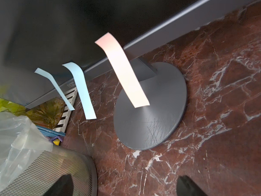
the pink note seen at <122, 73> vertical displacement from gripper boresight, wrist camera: up: 4.6 centimeters
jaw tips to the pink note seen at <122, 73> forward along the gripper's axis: 7.3 centimeters
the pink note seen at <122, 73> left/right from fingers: left: 0.2 centimeters
